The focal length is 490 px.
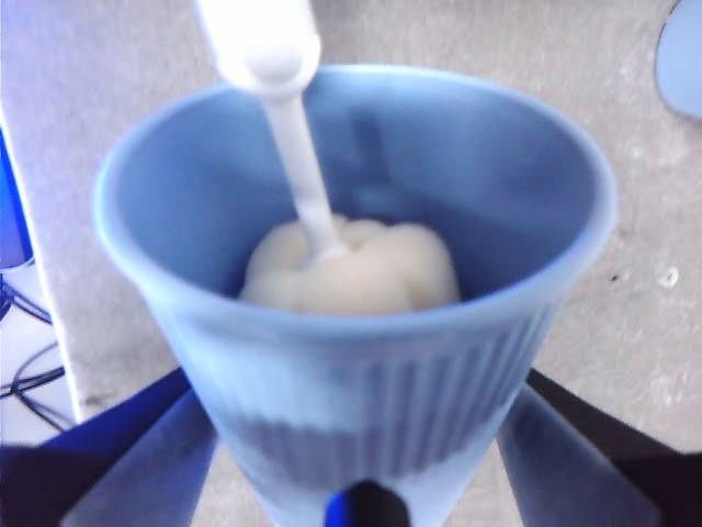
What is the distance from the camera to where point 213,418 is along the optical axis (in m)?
0.083

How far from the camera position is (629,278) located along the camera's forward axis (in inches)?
10.57

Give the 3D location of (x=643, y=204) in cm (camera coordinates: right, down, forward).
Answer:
(14.4, -2.9, 25.3)

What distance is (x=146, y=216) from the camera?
3.20 inches

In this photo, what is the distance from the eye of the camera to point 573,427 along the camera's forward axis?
7.7cm

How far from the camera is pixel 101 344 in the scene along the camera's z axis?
17.2 centimetres

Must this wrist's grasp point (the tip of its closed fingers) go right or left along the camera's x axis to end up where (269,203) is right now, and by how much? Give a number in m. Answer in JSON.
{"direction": "left", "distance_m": 0.021}

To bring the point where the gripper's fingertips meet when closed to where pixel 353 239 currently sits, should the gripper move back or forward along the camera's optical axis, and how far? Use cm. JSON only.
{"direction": "back", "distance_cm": 1.9}

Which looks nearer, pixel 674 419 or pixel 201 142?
pixel 201 142

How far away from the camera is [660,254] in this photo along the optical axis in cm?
27.2

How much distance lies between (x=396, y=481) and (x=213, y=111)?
76 millimetres

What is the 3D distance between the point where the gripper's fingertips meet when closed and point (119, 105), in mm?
104

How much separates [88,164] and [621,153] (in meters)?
0.224

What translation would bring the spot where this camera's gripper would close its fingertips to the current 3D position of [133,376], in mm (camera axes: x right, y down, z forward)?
(-82, 15, 46)

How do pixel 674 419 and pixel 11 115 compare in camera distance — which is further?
pixel 674 419

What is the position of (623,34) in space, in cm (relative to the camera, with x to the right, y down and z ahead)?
(11.3, -9.7, 21.2)

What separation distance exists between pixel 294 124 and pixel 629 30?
0.597 ft

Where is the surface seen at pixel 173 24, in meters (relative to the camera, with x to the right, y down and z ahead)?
(-0.055, -0.071, 0.148)

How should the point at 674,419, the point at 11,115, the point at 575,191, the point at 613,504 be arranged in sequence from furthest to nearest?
the point at 674,419 > the point at 11,115 > the point at 575,191 > the point at 613,504

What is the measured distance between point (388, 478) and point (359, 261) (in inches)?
1.76

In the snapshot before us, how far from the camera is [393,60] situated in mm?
177

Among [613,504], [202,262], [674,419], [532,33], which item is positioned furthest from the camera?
[674,419]

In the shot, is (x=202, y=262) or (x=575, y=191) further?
(x=202, y=262)

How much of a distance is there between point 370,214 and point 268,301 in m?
0.035

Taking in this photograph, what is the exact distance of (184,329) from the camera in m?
0.061

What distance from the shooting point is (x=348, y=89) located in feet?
0.351

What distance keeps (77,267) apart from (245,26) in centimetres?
10.3
